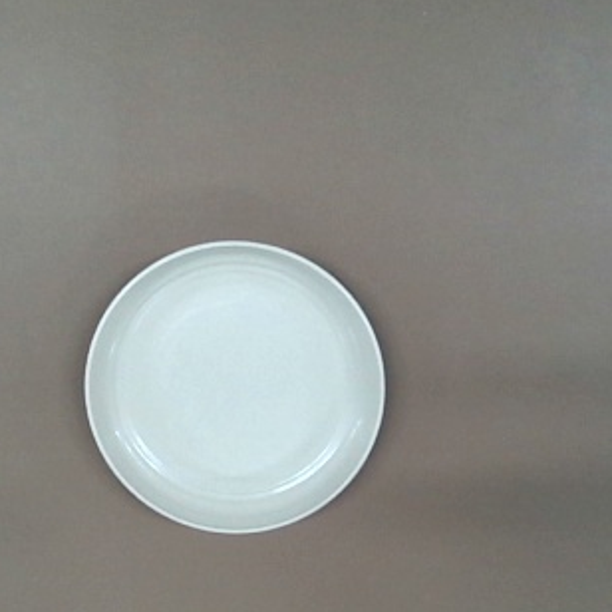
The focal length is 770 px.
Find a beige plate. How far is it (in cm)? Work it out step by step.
Position in the image: (235, 384)
Edges: (84, 387), (386, 387)
Span in pixels = 386 − 84 = 302 px
Physical span ≈ 20.1 cm
Distance = focal length × physical span / span in pixels = 770 × 20.1 / 302 = 51.2 cm
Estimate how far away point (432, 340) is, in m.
0.521
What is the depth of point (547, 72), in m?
0.480
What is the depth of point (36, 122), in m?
0.494
